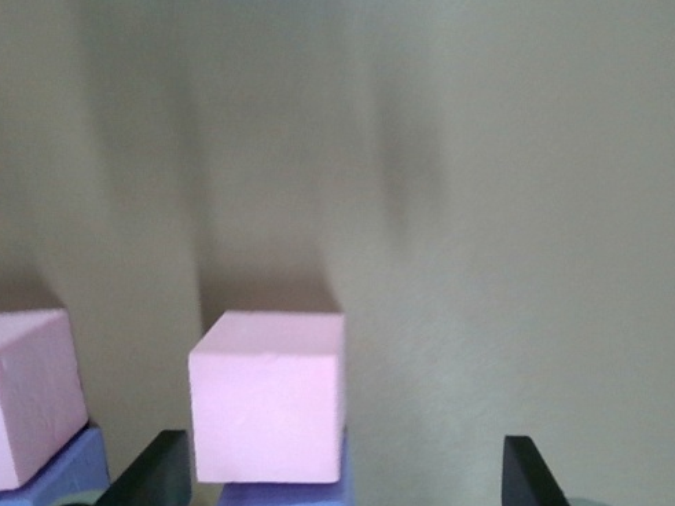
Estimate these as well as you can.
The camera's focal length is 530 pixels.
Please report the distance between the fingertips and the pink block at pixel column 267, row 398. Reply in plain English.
That's about 5.6 cm.

